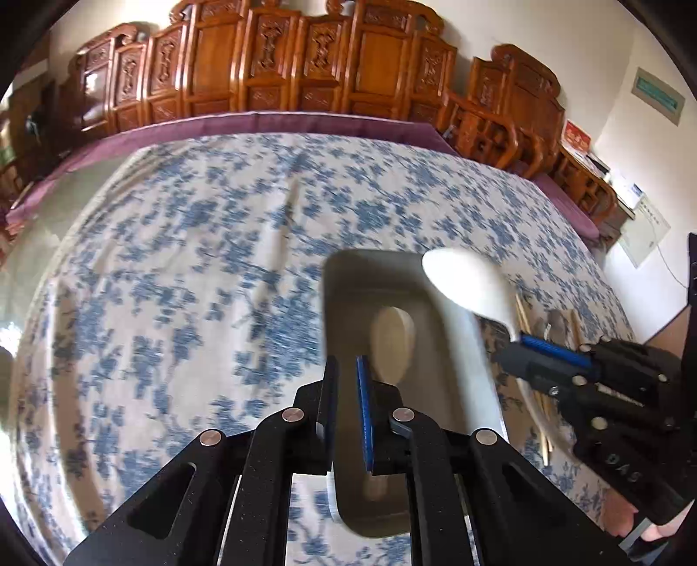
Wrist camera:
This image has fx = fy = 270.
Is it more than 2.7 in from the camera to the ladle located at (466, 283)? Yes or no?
yes
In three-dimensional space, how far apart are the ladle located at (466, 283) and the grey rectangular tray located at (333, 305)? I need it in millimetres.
140 mm
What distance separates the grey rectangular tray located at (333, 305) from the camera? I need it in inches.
9.6 in
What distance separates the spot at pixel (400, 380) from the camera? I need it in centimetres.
21.3 cm
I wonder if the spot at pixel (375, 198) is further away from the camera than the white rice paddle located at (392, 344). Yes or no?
yes
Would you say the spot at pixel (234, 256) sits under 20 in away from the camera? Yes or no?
yes
